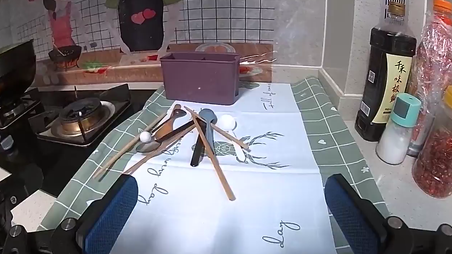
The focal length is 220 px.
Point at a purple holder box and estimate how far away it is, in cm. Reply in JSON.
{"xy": [200, 79], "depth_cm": 50.1}
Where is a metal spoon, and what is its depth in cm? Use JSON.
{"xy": [148, 147], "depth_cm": 35.8}
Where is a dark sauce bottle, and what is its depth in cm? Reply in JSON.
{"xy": [386, 79], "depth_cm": 31.4}
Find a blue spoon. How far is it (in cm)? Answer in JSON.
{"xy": [206, 116], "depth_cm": 44.1}
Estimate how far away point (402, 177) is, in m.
0.278
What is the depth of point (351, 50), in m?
0.395
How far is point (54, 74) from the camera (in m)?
0.714
